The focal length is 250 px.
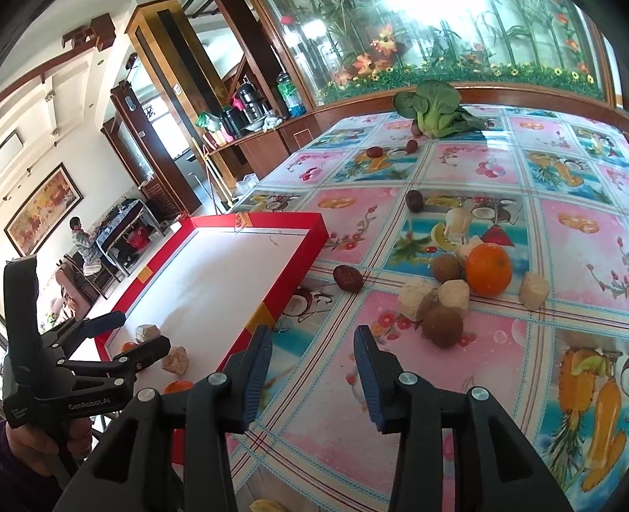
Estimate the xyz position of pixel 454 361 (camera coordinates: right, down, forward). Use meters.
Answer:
(0.083, 0.062, 0.121)

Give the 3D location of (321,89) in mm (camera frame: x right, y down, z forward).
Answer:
(44, -1001, 1257)

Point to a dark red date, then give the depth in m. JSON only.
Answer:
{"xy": [347, 278], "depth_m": 0.190}

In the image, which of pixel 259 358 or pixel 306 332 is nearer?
pixel 259 358

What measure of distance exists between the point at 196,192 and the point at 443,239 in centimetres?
401.5

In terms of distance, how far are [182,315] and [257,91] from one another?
1.844 meters

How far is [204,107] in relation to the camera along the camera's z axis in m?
1.695

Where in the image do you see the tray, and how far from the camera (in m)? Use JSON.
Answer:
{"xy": [283, 292], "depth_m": 0.203}

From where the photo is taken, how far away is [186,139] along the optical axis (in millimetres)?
1921

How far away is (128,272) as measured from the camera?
2.825 m

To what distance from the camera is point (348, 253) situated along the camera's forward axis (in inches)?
9.08

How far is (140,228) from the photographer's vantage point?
3.289m

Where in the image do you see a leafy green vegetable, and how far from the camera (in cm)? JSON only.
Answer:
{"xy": [434, 106], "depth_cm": 32.2}

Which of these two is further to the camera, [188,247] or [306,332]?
[188,247]

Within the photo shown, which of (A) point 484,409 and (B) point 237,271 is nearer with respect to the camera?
(A) point 484,409

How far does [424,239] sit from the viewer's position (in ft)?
0.671

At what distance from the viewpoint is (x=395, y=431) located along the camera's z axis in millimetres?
62

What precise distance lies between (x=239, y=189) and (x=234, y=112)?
0.649 metres

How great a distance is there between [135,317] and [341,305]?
0.295m

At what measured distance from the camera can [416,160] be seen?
319mm
